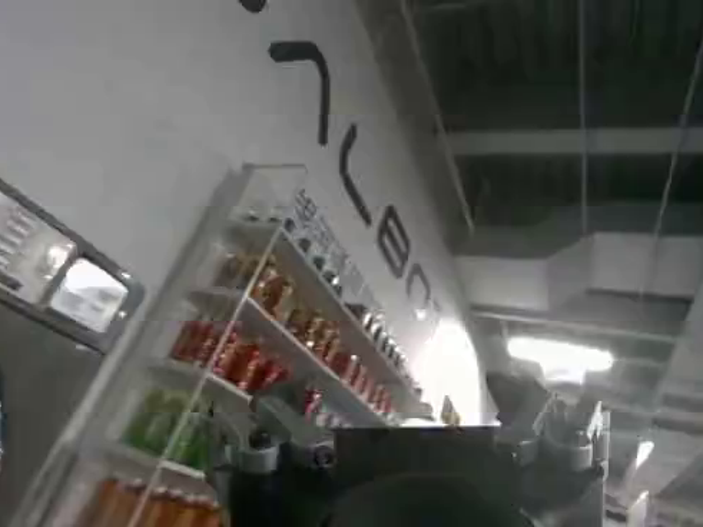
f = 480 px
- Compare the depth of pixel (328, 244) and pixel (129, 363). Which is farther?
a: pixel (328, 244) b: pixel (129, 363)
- a
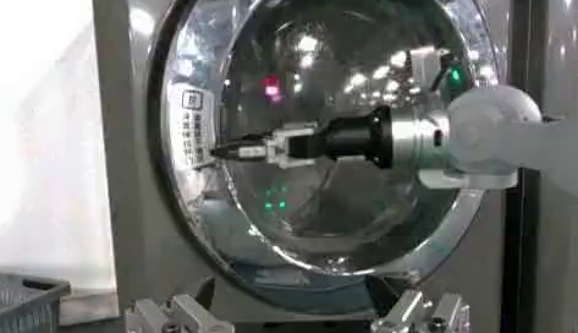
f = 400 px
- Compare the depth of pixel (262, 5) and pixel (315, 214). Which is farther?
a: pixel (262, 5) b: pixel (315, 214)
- b
